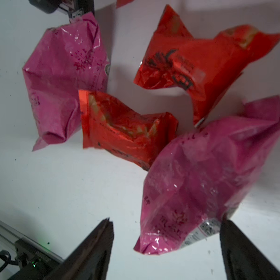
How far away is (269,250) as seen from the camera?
0.110m

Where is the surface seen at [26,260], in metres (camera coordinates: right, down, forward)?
(-0.220, 0.224, 0.349)

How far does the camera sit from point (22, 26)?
229 millimetres

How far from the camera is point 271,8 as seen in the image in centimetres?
8.7

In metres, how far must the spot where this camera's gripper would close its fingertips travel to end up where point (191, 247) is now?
0.080

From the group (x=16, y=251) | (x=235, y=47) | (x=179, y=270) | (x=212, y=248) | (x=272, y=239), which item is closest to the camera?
(x=235, y=47)

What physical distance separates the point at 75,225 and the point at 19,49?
24.6cm

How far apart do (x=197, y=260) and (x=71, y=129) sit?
0.165 metres

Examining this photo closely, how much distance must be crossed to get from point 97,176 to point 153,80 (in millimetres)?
133

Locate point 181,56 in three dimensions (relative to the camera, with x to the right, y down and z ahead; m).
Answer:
(0.024, -0.044, 0.086)

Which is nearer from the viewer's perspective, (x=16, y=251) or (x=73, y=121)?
(x=73, y=121)

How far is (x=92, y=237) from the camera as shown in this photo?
0.087 metres

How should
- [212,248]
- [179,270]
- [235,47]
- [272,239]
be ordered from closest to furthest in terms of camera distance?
[235,47]
[272,239]
[212,248]
[179,270]

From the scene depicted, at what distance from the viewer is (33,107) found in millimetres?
149

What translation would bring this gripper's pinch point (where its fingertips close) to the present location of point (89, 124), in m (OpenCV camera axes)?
(-0.055, -0.062, 0.041)

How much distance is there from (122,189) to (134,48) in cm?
13.6

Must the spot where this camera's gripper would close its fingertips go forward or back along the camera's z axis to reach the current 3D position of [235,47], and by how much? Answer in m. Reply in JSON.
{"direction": "back", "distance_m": 0.018}

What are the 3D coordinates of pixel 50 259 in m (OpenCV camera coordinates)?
(-0.155, 0.198, 0.306)

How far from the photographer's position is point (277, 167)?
0.099 m

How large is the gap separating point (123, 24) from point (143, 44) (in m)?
0.028

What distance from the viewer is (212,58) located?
80 millimetres

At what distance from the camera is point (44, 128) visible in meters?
0.150

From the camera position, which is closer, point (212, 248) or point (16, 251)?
point (212, 248)

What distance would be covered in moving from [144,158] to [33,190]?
0.268 metres

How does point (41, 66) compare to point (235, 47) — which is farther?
point (41, 66)

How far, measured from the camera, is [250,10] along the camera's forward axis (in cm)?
9.3

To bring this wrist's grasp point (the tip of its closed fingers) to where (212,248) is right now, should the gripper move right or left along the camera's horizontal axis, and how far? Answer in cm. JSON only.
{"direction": "right", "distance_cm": 5.2}
